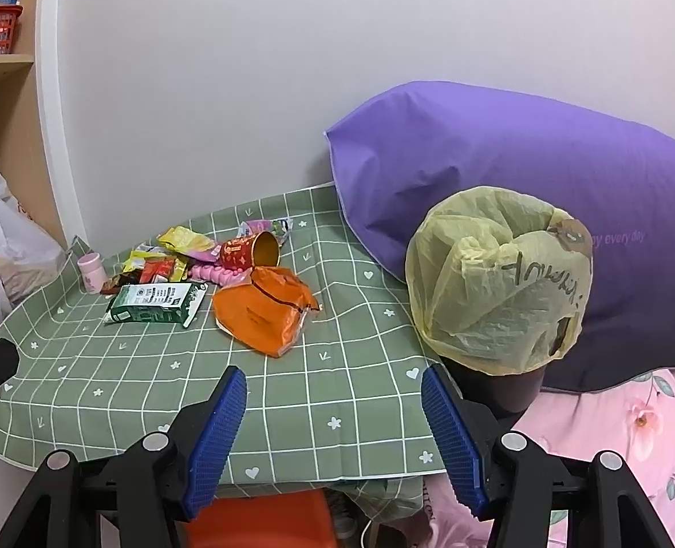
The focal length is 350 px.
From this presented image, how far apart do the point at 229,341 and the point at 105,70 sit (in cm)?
55.7

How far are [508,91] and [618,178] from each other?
298mm

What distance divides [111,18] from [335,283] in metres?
0.652

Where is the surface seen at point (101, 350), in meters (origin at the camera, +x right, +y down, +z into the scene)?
(-0.336, 0.107, 0.418)

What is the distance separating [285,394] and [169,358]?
169 millimetres

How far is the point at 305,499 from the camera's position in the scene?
54.6 centimetres

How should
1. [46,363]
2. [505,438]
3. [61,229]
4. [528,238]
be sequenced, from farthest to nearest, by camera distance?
[61,229]
[46,363]
[528,238]
[505,438]

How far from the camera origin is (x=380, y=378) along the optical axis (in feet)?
1.255

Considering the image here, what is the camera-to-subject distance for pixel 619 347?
575 mm

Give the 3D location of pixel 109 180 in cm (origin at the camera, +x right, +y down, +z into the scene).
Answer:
(-44.8, -18.8, 57.9)

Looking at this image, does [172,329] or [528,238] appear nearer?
[528,238]

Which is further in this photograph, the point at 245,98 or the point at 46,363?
the point at 245,98

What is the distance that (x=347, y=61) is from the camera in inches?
21.52

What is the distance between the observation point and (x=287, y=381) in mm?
381

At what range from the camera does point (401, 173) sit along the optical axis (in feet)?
1.828

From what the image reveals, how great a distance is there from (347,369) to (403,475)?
136mm

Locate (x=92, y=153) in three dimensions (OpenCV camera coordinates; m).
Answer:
(-0.479, -0.241, 0.548)

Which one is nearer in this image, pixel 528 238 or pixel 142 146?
pixel 528 238

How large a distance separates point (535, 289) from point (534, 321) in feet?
0.134

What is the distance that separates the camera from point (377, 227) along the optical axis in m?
0.584

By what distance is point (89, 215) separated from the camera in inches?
23.71

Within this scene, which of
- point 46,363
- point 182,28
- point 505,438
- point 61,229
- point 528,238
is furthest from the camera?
point 61,229

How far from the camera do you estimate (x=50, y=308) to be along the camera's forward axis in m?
0.469
